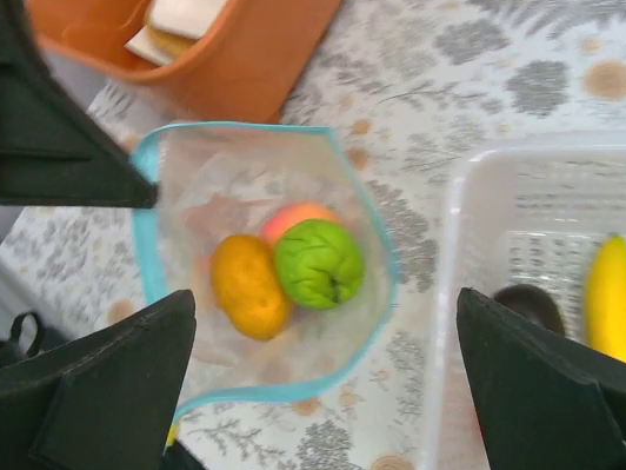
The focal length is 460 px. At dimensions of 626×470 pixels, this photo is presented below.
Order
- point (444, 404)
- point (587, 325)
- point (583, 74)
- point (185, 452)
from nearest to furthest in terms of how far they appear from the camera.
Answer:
point (444, 404) < point (587, 325) < point (583, 74) < point (185, 452)

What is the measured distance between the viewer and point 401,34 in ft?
1.69

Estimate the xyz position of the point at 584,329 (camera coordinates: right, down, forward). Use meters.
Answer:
(0.222, 0.077, 0.367)

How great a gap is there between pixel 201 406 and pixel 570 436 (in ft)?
1.51

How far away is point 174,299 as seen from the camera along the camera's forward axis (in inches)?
5.25

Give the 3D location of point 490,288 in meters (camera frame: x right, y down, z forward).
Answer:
(0.154, 0.046, 0.396)

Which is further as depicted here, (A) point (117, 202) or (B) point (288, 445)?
(B) point (288, 445)

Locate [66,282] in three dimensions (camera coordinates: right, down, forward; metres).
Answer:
(-0.319, 0.061, 0.607)

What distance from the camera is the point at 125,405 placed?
9.9cm

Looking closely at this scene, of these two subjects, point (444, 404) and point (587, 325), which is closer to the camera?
point (444, 404)

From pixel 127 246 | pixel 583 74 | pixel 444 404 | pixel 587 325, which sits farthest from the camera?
pixel 127 246

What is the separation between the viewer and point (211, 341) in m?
0.48

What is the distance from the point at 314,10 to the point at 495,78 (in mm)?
204

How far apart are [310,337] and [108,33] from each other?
17.71 inches

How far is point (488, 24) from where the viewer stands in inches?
18.83

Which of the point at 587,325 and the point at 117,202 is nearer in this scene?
the point at 117,202

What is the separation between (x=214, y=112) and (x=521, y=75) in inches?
12.12

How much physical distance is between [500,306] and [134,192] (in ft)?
0.60

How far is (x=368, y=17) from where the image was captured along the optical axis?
1.765ft

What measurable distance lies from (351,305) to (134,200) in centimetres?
26.5

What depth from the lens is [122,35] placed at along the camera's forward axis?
60.3 centimetres

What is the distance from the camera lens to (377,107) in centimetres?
50.1

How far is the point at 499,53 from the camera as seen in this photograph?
465 millimetres
